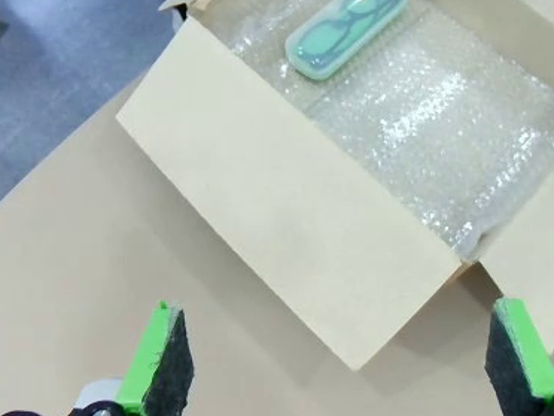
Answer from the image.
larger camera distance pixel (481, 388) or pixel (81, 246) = Pixel (81, 246)
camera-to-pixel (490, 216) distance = 49.1 centimetres
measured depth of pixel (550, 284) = 41.5 centimetres
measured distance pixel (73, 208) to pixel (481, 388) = 45.9 centimetres
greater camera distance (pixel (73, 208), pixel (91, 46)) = Pixel (91, 46)
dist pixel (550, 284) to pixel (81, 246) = 46.0 centimetres
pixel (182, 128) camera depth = 50.4 centimetres
